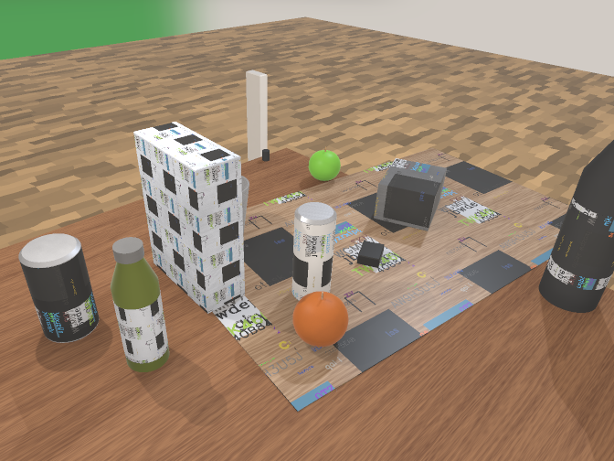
> depth from camera for the box at pixel (409, 194)
(in centimetres) Reply in plain English.
Depth: 81.7 cm.
> Depth to the can at pixel (59, 286), please. (in centimetres) Reply in plain English.
Roughly 53.9 cm from the viewpoint.
> i need the depth for the bottle at pixel (605, 208)
(in centimetres) Reply in plain English.
60.1 cm.
> For the log: distance between the bottle at pixel (605, 208) and the box at pixel (409, 194) (centimetres)? Reply in plain English.
I'd say 28.8 cm.
